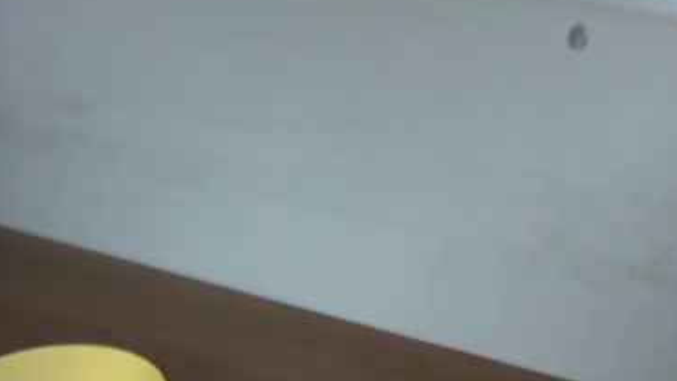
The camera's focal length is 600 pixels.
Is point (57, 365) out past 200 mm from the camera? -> yes
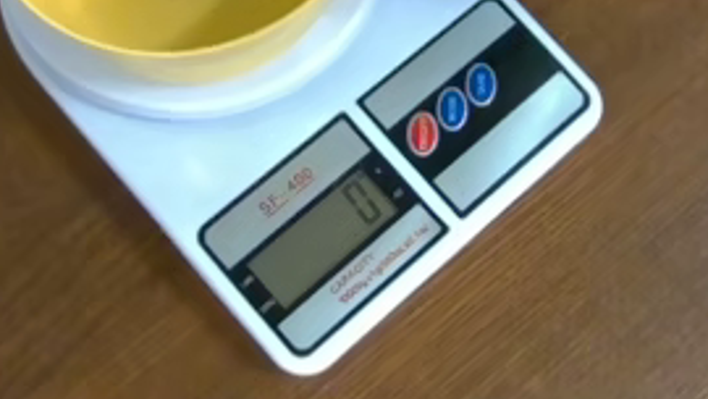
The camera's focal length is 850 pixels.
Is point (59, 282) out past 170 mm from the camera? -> yes
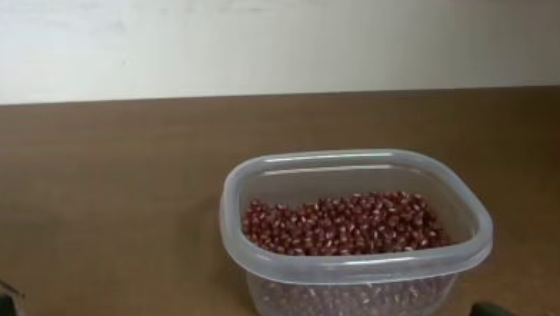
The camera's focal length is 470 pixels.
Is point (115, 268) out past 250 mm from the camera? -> yes
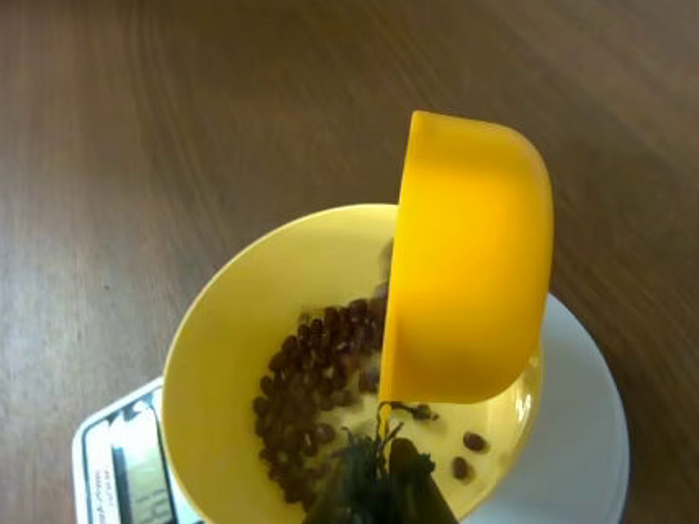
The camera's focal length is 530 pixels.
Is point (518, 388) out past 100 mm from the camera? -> yes
